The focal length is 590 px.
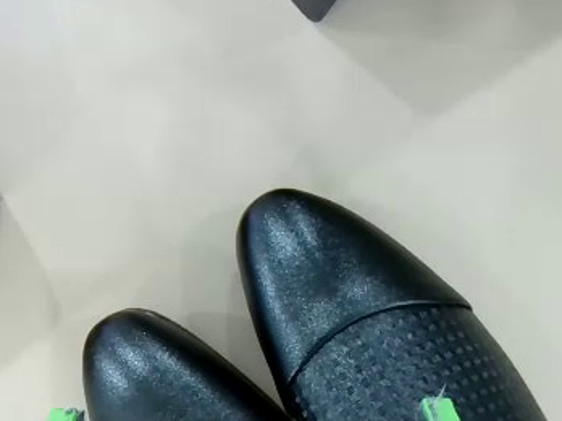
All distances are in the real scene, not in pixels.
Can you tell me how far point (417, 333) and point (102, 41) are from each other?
209mm

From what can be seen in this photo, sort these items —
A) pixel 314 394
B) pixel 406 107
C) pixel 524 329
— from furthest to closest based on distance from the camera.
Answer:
pixel 406 107 → pixel 524 329 → pixel 314 394

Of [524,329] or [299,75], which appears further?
[299,75]

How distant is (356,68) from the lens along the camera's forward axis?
27.3cm

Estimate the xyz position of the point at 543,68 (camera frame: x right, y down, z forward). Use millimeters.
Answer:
(131, -73, 269)

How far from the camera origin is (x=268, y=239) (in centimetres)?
21.9

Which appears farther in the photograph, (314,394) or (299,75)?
(299,75)

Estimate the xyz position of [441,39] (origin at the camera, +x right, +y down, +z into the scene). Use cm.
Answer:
(7.9, -8.5, 27.4)

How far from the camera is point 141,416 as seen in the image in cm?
20.6

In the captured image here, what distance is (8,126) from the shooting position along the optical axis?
0.278 m

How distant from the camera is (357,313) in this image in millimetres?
207

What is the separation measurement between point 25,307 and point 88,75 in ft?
0.393

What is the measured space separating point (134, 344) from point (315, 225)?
8.2 centimetres

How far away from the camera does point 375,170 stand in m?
0.263

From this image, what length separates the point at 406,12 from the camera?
278 mm

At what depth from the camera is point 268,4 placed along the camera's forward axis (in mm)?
283

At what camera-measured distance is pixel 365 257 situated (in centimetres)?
21.6

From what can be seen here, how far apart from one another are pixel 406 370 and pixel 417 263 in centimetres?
4.7

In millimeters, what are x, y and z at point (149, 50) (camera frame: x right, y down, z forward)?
(-65, -81, 282)

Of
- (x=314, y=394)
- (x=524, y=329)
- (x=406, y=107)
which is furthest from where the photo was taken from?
(x=406, y=107)

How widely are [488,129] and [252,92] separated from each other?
113 millimetres

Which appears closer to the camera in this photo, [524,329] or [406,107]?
[524,329]

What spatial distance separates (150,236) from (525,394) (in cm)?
17.4
